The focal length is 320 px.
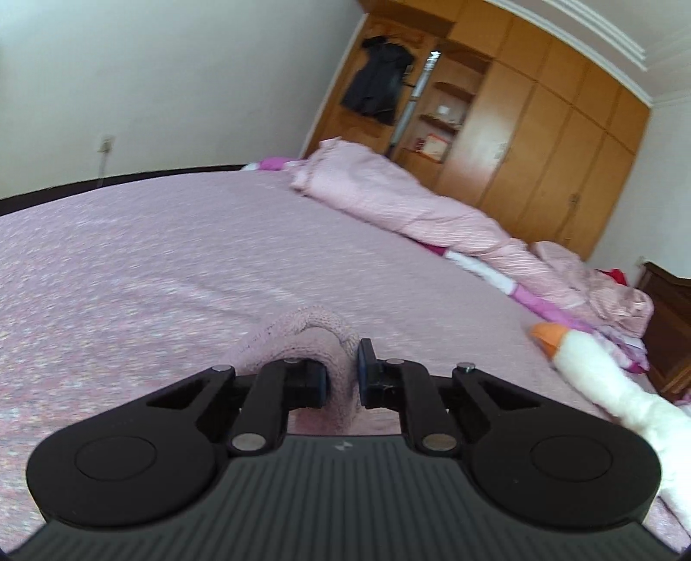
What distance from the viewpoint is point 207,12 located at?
1.386 meters

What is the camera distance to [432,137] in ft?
9.579

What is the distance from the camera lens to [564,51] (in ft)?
6.636

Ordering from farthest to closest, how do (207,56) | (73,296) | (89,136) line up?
(207,56), (89,136), (73,296)

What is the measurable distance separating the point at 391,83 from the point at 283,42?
49.74 inches

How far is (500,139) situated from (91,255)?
3.047 meters

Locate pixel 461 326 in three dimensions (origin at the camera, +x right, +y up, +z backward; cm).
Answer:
(25.4, -12.2, -67.6)

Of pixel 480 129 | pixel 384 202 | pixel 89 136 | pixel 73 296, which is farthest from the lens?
pixel 480 129

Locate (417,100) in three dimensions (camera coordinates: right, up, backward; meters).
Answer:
(0.788, 1.878, -3.147)

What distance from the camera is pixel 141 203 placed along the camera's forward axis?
0.544 metres

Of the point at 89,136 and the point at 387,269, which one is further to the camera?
the point at 89,136

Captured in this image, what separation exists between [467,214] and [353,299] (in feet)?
2.581

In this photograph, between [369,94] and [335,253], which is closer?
[335,253]

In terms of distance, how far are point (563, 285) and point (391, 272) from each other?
2.825ft

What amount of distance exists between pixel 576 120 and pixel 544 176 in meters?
0.685

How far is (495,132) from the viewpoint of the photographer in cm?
253.7

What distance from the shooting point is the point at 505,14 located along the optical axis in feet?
6.916

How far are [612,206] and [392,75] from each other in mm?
2603

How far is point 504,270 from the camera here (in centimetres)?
111.5

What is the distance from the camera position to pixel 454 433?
0.062 m

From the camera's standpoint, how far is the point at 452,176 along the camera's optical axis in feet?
9.191

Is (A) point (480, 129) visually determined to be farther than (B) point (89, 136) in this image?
Yes

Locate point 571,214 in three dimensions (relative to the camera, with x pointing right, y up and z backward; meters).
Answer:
(2.144, 0.544, -2.508)
